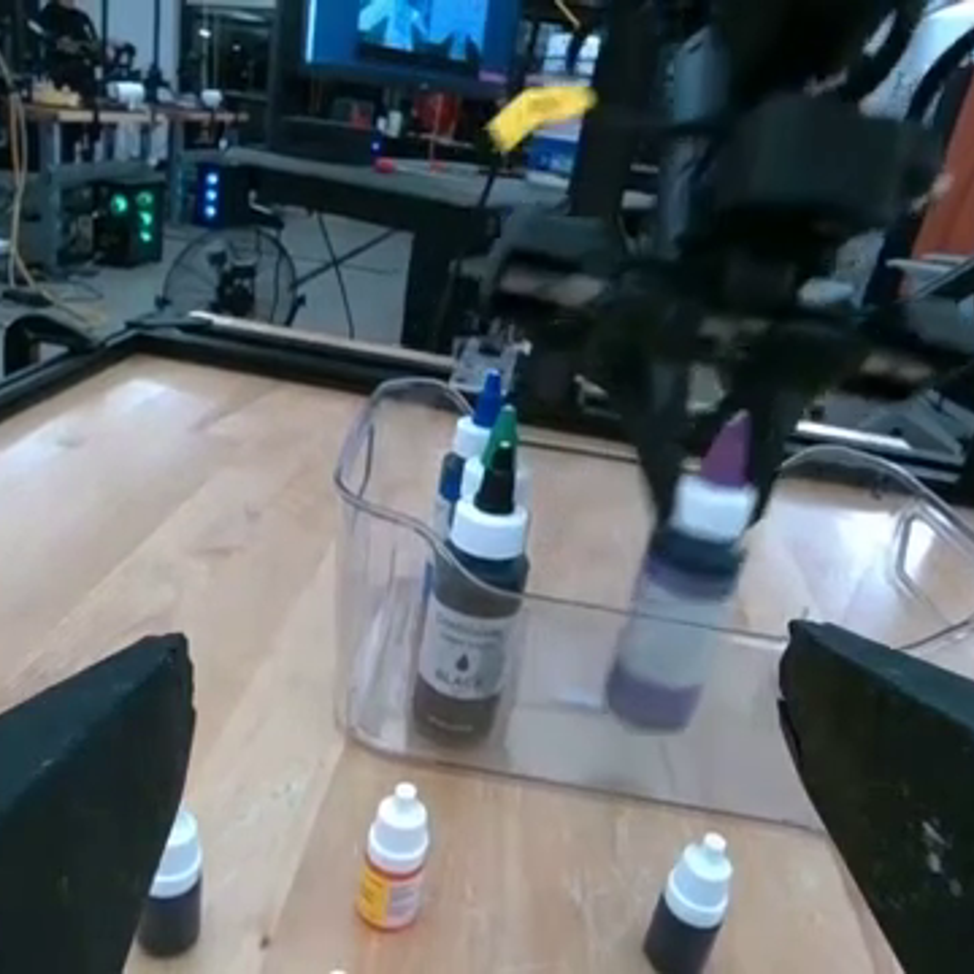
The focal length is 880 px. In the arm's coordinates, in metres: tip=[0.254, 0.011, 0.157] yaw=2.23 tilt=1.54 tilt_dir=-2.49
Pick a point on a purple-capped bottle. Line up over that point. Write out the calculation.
Purple-capped bottle: at (685, 585)
Spot straight below the gripper: below the image
Gap right in the image: about 0.102 m
Gap up in the image: about 0.180 m
Image right, in the arm's axes = (cos(yaw), sin(yaw)) = (cos(2.23), sin(2.23)) = (-0.612, 0.790)
Image up, in the arm's axes = (-sin(yaw), cos(yaw)) = (-0.790, -0.612)
Move = gap right * image right + gap up * image up = 0.102 * (-0.612, 0.790) + 0.180 * (-0.790, -0.612) = (-0.205, -0.030) m
Goal = tip + move = (0.254, 0.011) + (-0.205, -0.030) = (0.049, -0.019) m
Length of the move = sqrt((-0.205)^2 + (-0.030)^2) = 0.207 m
Lined up before moving (within 0.02 m)? 0.207 >= 0.02, so no
